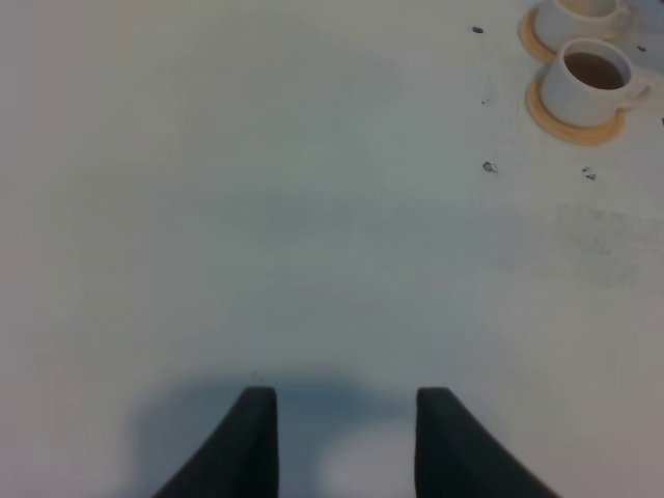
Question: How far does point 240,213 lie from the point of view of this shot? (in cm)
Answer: It's about 39 cm away.

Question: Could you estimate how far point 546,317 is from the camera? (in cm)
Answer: Point 546,317 sits about 37 cm away.

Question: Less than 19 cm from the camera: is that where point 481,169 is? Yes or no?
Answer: no

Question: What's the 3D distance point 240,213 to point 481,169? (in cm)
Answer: About 17 cm, straight-line.

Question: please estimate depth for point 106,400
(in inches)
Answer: Looks like 13 in.

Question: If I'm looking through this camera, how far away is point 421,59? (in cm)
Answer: 49 cm or so.

